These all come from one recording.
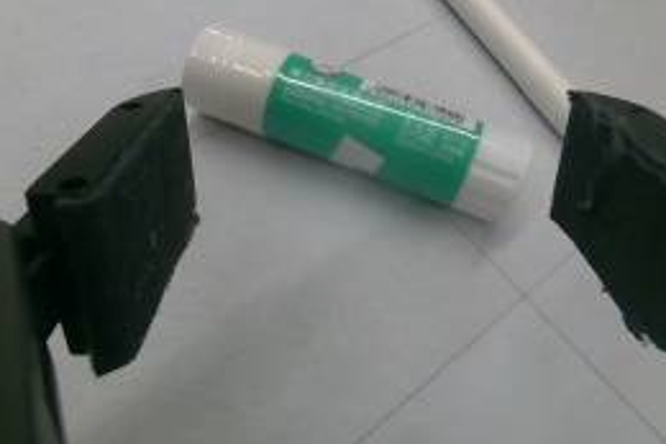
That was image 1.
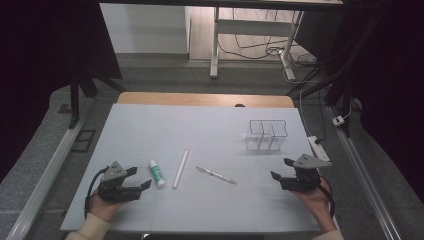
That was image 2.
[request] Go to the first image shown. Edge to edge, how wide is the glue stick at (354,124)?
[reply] It's about 0.9 inches across.
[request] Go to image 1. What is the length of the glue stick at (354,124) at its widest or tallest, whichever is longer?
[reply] Probably 3.7 inches.
